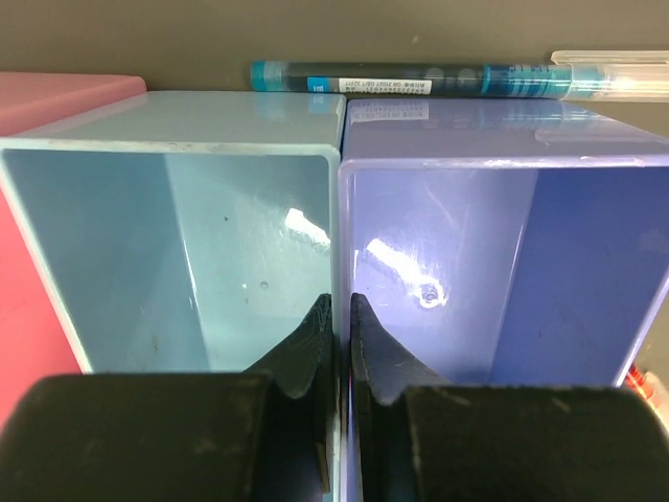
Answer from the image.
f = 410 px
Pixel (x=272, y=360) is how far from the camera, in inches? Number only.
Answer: 3.5
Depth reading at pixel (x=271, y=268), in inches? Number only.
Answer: 8.6
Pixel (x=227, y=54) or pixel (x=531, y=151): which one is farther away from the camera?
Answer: pixel (x=227, y=54)
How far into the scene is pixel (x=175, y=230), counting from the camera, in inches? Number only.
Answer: 8.0
